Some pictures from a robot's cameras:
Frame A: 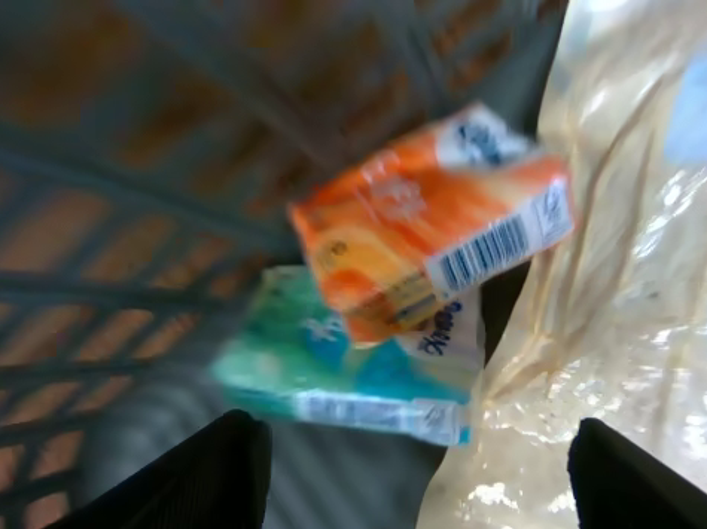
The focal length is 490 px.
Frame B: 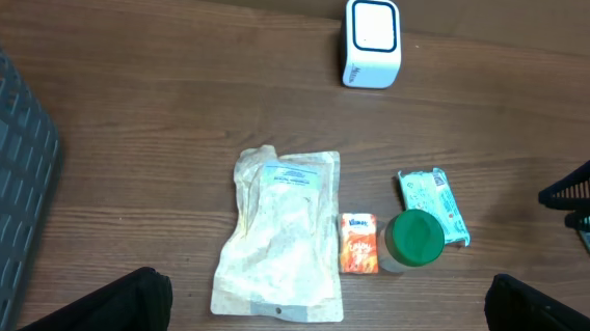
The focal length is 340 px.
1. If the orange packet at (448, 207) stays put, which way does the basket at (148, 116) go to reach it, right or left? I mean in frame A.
right
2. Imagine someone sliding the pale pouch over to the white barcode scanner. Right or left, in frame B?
right
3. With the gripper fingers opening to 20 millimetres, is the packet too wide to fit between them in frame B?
yes
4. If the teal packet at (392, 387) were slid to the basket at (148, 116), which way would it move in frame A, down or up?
up
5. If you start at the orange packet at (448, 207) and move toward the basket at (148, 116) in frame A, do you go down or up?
up
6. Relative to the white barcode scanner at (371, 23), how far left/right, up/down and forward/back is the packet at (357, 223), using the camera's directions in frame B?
left: 30 millimetres / down: 300 millimetres / back: 86 millimetres
